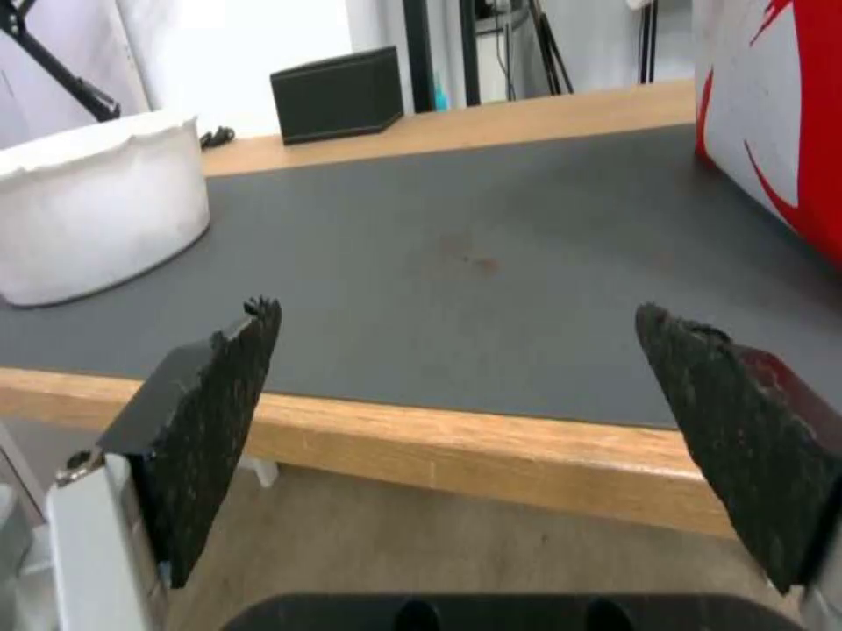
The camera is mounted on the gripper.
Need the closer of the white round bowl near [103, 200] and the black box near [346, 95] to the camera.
Pretty sure it's the white round bowl.
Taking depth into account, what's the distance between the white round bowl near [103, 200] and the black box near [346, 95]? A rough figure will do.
Just about 18 inches.
